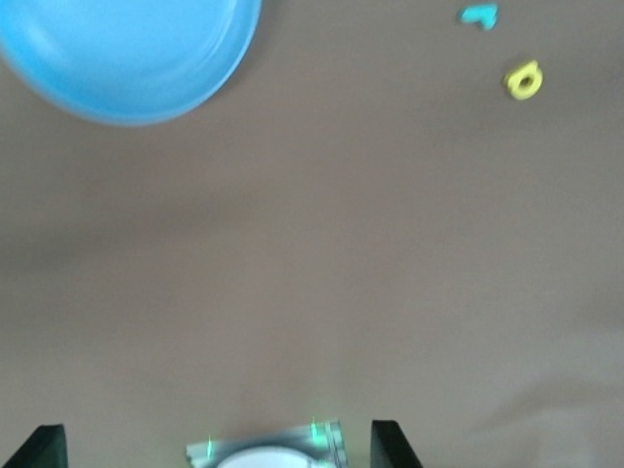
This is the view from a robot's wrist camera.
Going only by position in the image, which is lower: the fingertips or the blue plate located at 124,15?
The fingertips are lower in the image.
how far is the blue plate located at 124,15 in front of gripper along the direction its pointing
23.4 centimeters or so.
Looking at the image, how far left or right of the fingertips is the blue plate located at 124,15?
It comes to 8.6 centimeters to the left.
